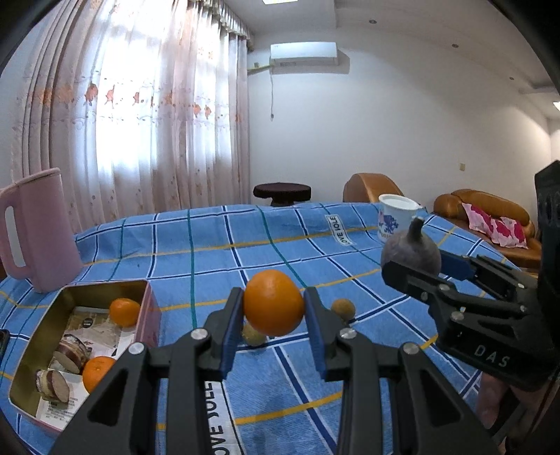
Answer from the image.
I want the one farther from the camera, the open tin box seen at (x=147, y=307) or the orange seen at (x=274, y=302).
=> open tin box
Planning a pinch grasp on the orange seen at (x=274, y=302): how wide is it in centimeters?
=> 3.2
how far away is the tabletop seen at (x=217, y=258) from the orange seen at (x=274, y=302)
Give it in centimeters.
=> 28.0
